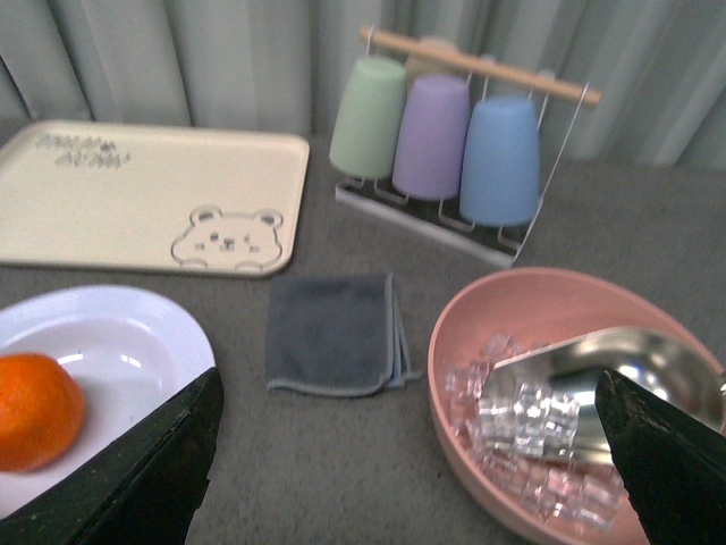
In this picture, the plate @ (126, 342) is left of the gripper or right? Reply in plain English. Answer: In the photo, the plate @ (126, 342) is found to the left of the gripper.
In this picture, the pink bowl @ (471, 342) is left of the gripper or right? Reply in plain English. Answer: In the photo, the pink bowl @ (471, 342) is found to the right of the gripper.
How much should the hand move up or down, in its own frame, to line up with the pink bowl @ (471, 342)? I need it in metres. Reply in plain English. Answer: The TCP, moving up or down in the gripper's own frame to center on the pink bowl @ (471, 342), needs to go 0.158 m down.
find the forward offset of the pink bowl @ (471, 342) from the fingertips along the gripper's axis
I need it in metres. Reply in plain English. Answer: The pink bowl @ (471, 342) lies ahead of the gripper tips, along the gripper axis, by 0.214 m.
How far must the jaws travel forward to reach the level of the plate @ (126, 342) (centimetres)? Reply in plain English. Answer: The along-axis distance from the fingertips to the plate @ (126, 342) works out to 22.9 cm.
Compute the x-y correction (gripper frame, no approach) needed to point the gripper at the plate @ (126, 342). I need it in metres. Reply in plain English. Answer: The alignment correction needed for the plate @ (126, 342) in the end effector's frame is 0.212 m left and 0.171 m down.
